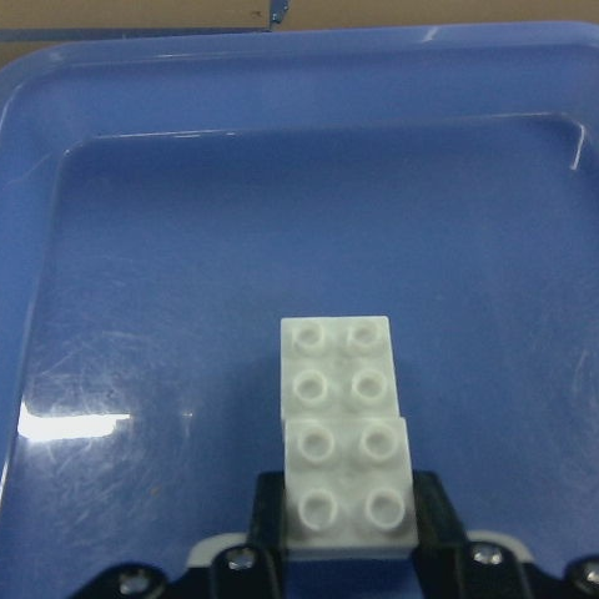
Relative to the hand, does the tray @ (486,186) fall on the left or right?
It's right for the tray.
